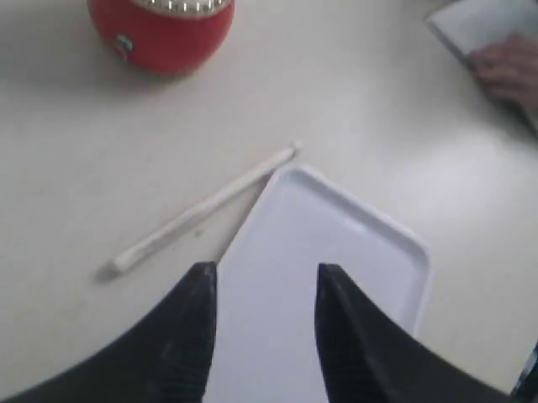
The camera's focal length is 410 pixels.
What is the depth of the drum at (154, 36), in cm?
37.6
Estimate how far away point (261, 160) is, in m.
0.424
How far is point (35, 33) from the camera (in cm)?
39.6
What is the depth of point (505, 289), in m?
0.461
